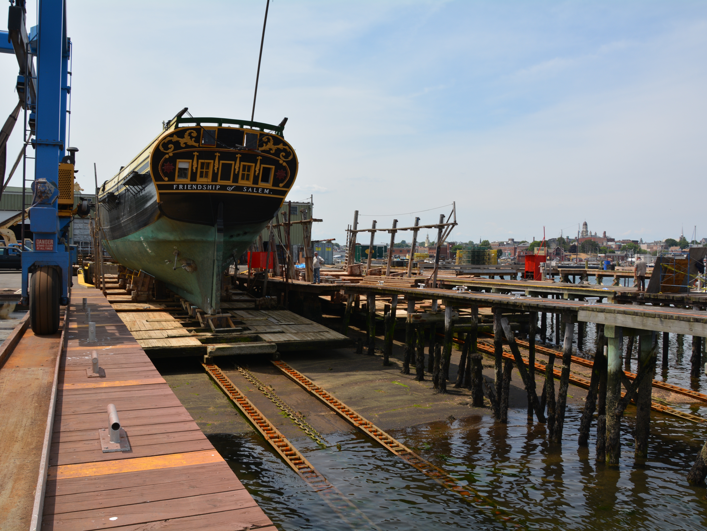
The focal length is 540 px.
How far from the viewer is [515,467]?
7969 mm

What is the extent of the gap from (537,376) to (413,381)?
349 centimetres

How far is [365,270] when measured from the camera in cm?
2612

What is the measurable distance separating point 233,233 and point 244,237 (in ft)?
1.81

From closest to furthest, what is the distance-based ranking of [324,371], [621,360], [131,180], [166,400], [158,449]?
[158,449]
[166,400]
[621,360]
[324,371]
[131,180]

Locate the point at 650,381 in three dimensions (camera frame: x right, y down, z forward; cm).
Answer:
(456, 178, 844)

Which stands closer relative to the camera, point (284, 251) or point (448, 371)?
point (448, 371)

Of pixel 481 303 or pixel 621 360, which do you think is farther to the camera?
pixel 481 303

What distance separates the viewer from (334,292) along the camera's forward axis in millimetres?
19941

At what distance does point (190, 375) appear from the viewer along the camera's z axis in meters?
12.2

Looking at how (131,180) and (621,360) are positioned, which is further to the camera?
(131,180)

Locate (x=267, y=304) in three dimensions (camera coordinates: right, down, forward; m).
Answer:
(-2.83, 1.27, 17.66)

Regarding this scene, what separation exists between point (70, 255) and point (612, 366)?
1163 cm

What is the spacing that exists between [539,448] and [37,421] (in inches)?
282

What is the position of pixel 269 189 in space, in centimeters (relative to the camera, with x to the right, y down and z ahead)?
(-222, -201, 1429)

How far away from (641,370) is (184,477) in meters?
7.09

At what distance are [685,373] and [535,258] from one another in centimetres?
1079

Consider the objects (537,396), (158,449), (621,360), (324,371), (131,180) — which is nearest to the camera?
(158,449)

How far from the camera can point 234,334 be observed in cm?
1331

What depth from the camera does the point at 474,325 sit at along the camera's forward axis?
11307 millimetres

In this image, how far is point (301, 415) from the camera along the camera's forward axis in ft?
31.8

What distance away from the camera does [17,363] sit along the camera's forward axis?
23.8ft

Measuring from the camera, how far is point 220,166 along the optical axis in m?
13.5
